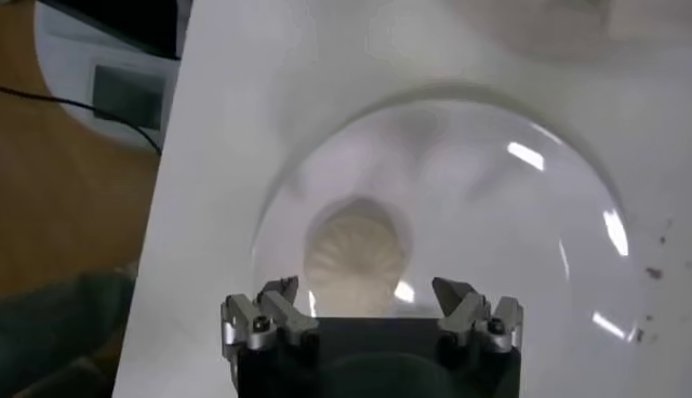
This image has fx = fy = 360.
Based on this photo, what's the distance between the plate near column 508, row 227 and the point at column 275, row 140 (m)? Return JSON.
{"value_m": 0.214}
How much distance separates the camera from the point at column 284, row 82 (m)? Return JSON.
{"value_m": 0.308}
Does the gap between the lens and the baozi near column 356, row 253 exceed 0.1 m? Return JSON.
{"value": true}
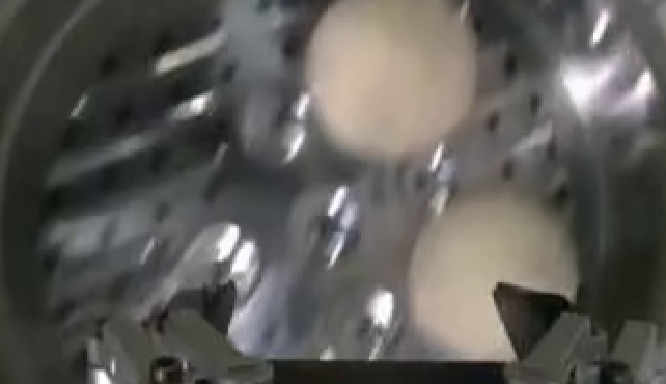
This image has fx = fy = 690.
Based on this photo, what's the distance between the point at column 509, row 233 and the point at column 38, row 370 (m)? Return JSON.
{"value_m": 0.209}
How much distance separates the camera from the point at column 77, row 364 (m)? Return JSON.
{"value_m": 0.301}
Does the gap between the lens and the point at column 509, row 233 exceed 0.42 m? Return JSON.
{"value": false}
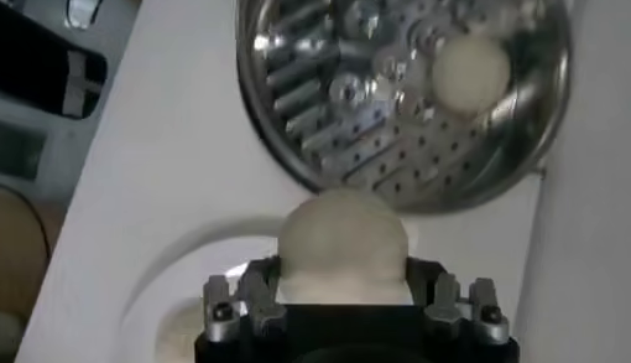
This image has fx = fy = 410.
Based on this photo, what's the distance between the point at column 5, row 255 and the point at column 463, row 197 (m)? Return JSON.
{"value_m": 1.218}
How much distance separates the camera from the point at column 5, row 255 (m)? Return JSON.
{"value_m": 1.095}
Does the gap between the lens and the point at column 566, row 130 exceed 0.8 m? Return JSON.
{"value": false}
